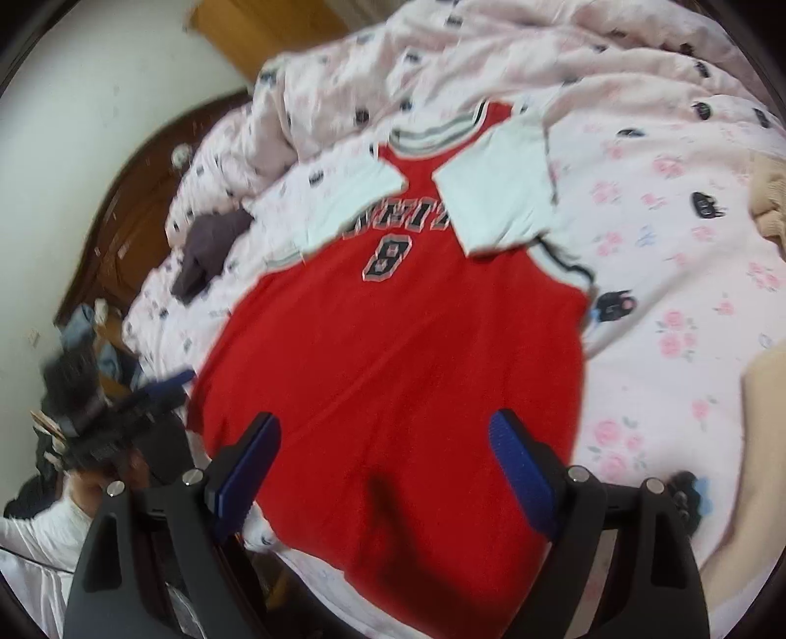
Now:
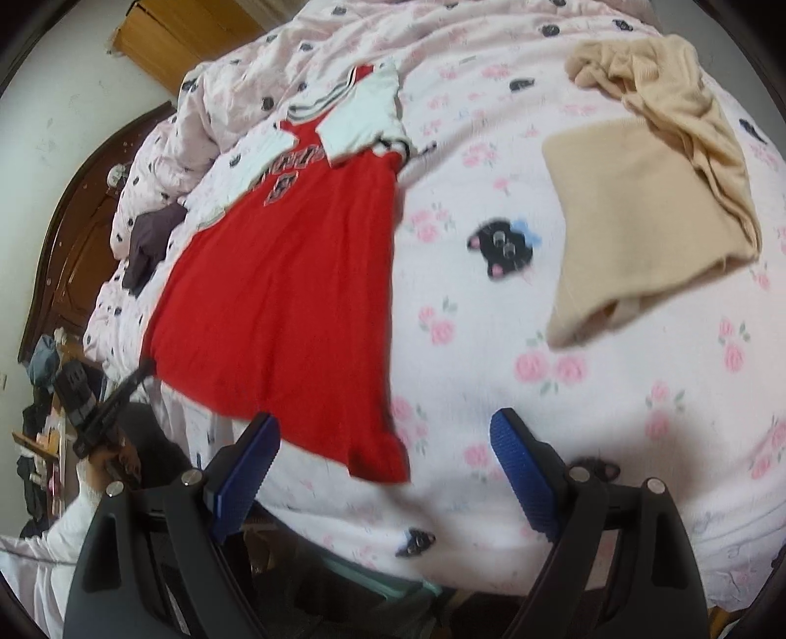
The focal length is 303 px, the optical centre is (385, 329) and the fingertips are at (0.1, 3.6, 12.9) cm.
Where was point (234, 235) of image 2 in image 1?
[318, 310]
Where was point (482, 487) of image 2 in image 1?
out of view
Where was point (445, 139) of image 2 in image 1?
[642, 296]
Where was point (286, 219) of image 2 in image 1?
[399, 321]
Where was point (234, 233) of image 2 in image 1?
[318, 305]
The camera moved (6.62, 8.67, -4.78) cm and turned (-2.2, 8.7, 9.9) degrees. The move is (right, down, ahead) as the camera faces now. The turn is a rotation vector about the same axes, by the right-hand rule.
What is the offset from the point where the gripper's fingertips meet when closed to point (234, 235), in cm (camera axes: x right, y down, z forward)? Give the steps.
Same point in image 1: (318, 310)
Lens distortion: too large to triangulate
Estimated depth ≈ 27.9 cm
Right of the camera ≈ -15.9 cm
Down from the camera ≈ -9.9 cm
From the fingertips = (right, down, depth) - fingertips = (-15.9, -9.9, 27.9) - (0.1, 3.6, 12.9) = (-16.0, -13.5, 15.0) cm
Between the fingers? no
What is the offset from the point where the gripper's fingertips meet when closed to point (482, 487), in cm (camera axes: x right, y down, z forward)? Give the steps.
Same point in image 1: out of view, so can't triangulate
Estimated depth ≈ 12.2 cm
Right of the camera ≈ 4.5 cm
Down from the camera ≈ 7.3 cm
From the fingertips = (right, down, depth) - fingertips = (4.5, 7.3, 12.2) - (0.1, 3.6, 12.9) = (4.4, 3.7, -0.7) cm
Between the fingers? no
